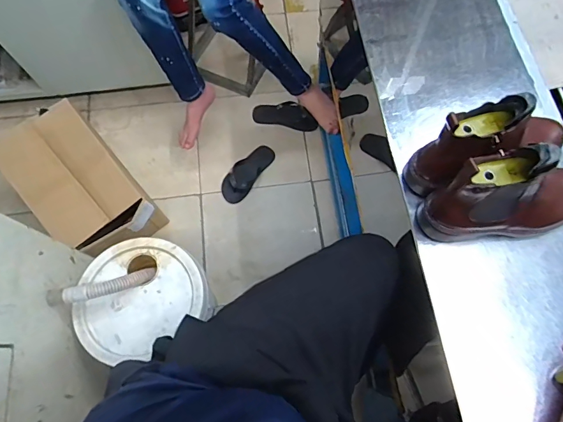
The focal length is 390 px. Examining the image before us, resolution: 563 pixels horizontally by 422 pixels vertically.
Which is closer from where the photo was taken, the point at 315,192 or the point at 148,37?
the point at 148,37

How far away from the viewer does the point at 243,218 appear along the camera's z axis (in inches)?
53.67

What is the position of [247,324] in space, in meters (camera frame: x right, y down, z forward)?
(-0.045, 0.153, 0.532)

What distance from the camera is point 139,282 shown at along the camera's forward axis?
95.8 cm

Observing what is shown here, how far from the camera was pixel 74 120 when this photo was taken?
4.088 feet

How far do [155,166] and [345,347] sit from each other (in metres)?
1.061

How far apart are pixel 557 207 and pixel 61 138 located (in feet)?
4.219

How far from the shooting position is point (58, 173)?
1.199m

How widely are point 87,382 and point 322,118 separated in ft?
3.148

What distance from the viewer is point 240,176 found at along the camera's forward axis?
53.15 inches

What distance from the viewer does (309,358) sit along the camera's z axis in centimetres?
55.2

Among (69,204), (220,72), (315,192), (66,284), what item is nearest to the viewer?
(66,284)

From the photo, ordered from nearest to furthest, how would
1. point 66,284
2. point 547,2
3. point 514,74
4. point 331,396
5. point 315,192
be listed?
1. point 331,396
2. point 514,74
3. point 547,2
4. point 66,284
5. point 315,192

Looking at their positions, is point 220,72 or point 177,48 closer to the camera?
point 177,48

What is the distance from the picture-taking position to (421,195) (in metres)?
0.588

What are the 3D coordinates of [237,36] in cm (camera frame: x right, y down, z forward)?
(-10.9, -43.7, 99.3)

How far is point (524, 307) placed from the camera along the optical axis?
0.540 m

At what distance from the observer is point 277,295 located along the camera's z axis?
58.9 cm

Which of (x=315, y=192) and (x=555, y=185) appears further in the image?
(x=315, y=192)

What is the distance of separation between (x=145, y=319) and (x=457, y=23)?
89.9 centimetres

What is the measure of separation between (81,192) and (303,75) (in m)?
0.746

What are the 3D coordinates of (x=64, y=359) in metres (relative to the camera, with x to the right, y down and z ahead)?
(-0.486, 0.334, 0.911)

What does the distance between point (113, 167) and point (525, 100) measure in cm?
108.9
